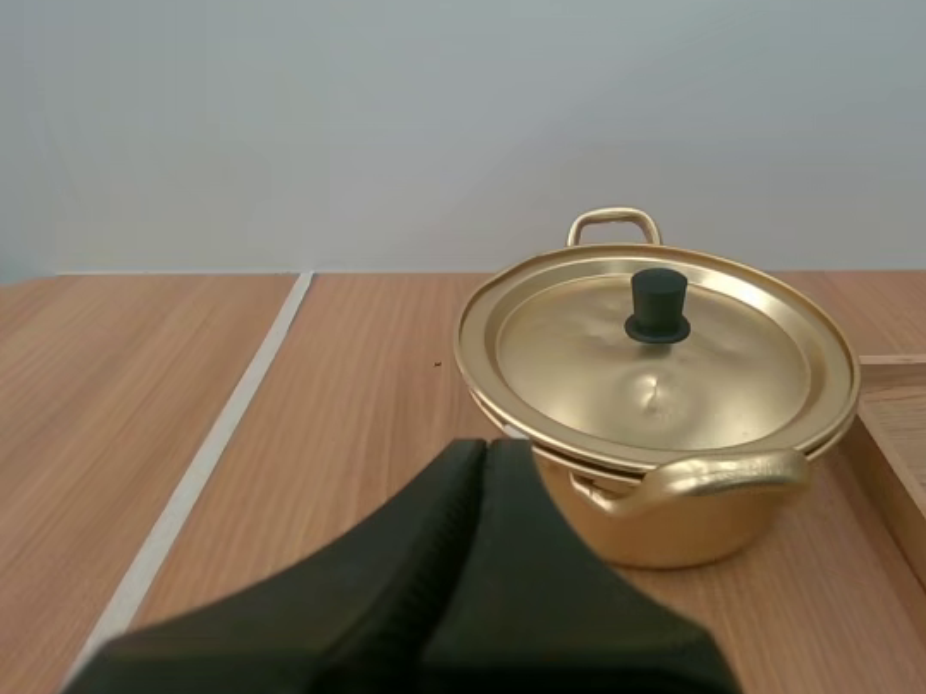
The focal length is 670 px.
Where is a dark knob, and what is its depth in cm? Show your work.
Pixel: (658, 322)
Endpoints: (657, 268), (657, 342)
Apparent span = 342 - 268 = 74 px
Real span: about 3.1 cm
Depth = focal length * real span / apparent span = 670 * 3.1 / 74 = 28.1 cm
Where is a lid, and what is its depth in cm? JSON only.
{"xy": [636, 356], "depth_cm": 27.1}
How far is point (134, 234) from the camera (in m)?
0.467
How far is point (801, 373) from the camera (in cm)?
27.4
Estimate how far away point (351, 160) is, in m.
0.447
